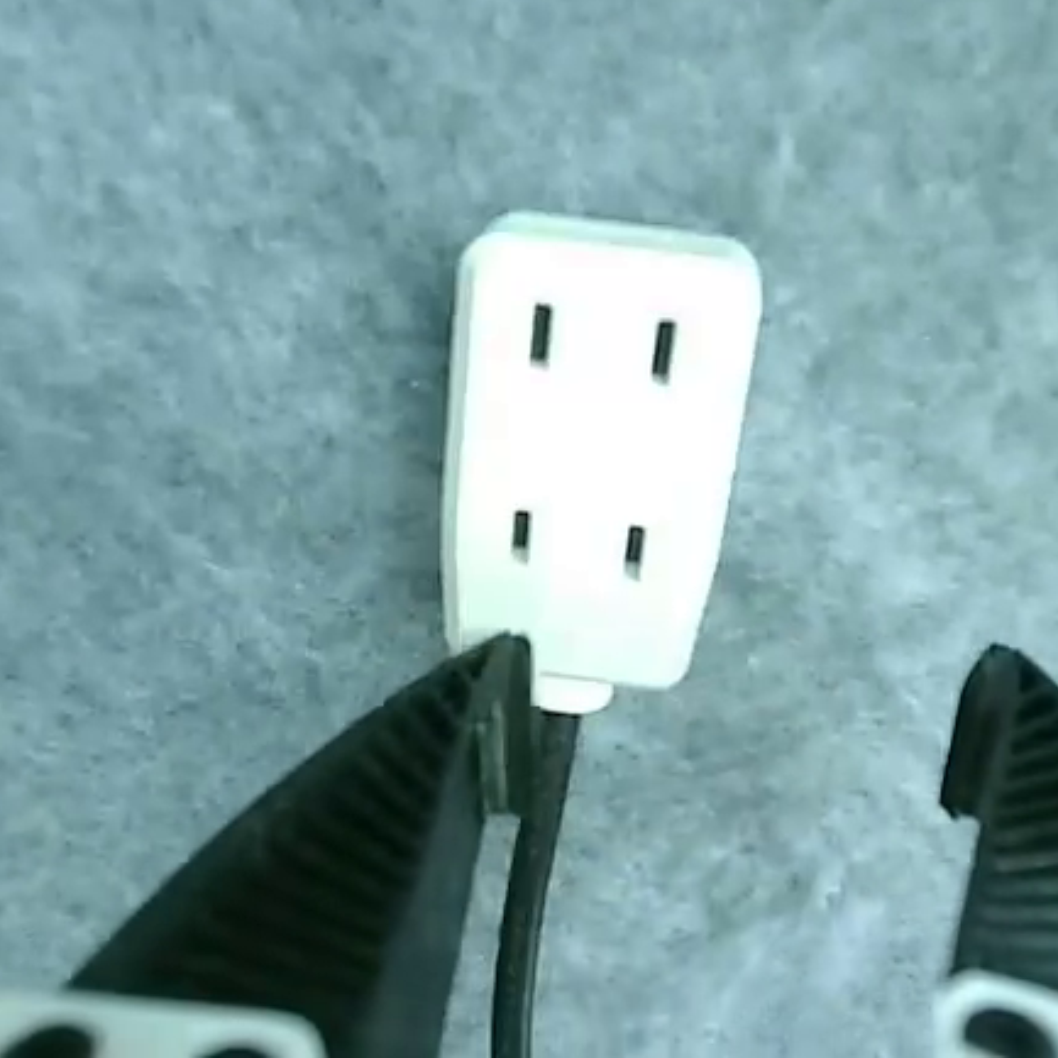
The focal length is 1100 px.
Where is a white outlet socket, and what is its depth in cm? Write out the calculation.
Pixel: (597, 453)
Endpoints: (446, 450), (732, 483)
Size in the image = sqrt((732 - 446)**2 + (483 - 450)**2) = 288 px
Real size ~ 3.0 cm
Depth = focal length * real size / size in the image = 1100 * 3.0 / 288 = 11.5 cm
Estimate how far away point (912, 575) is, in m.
0.138
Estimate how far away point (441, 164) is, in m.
0.119
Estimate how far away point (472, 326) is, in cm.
11.0
